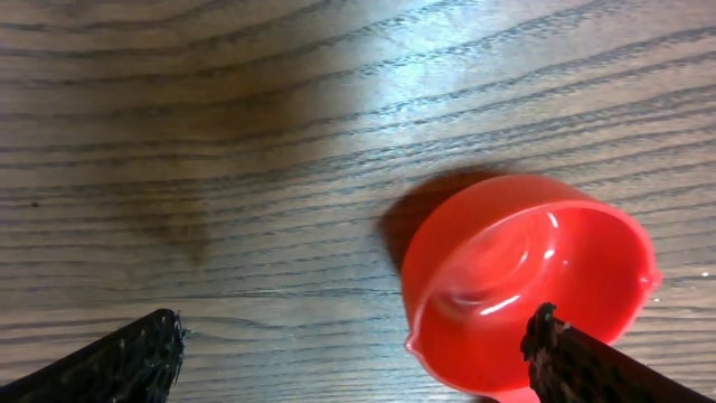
### How far from the tips of my gripper is the red cup at 523,245 (mm)?
61 mm

